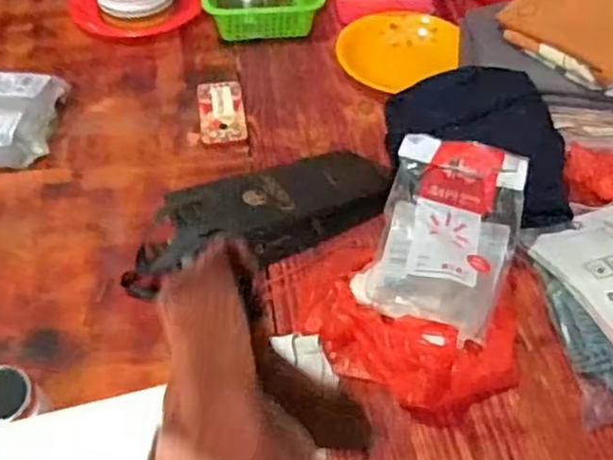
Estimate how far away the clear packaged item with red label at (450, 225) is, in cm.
96.4
